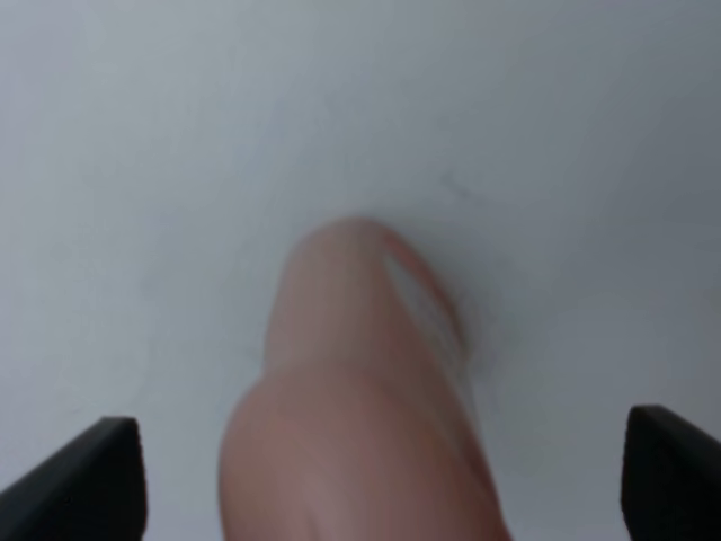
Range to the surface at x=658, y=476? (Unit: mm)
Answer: It's 106 millimetres away.
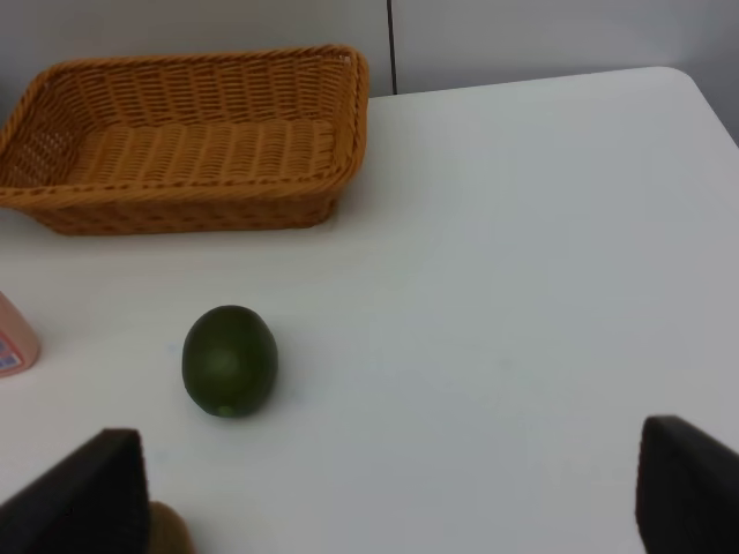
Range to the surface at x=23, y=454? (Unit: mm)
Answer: It's 436 millimetres away.
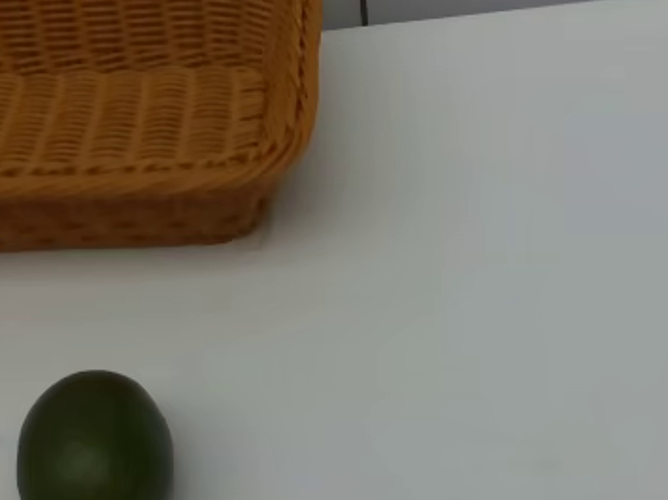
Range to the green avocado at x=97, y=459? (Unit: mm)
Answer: It's 403 millimetres away.
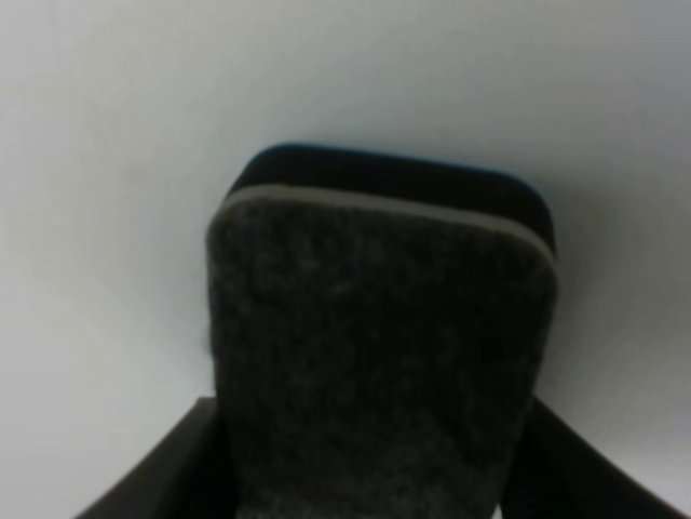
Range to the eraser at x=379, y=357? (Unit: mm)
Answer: It's 94 millimetres away.
